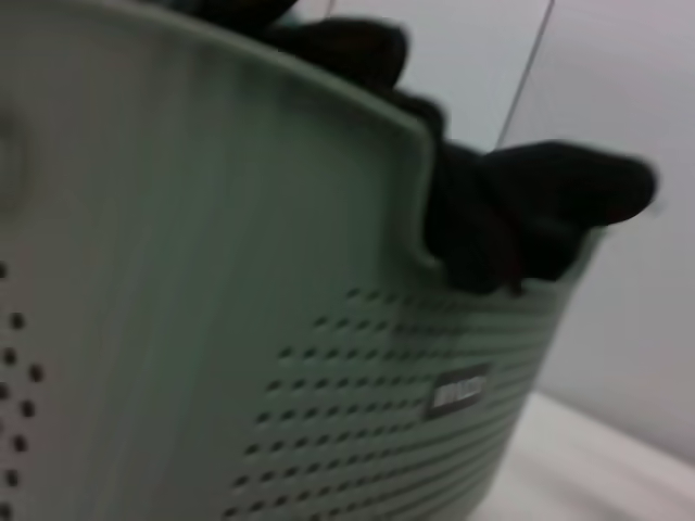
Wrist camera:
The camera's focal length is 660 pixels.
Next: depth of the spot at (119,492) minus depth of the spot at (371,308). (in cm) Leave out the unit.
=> -5
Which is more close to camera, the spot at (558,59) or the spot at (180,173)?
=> spot at (180,173)
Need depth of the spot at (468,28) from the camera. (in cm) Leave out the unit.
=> 84
